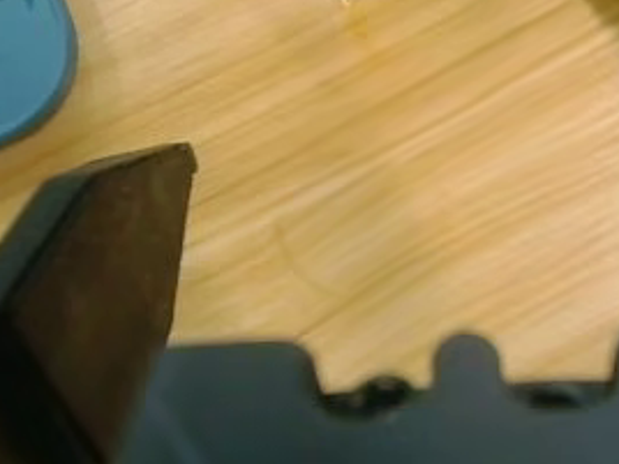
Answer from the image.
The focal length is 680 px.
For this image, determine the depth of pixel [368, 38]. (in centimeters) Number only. 25.3
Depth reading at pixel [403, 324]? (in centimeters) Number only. 24.4
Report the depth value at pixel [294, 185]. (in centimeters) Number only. 25.6
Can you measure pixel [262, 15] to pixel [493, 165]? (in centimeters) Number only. 10.3
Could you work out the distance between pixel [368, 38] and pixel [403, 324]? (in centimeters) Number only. 10.6
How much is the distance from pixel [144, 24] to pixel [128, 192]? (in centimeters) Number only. 18.8
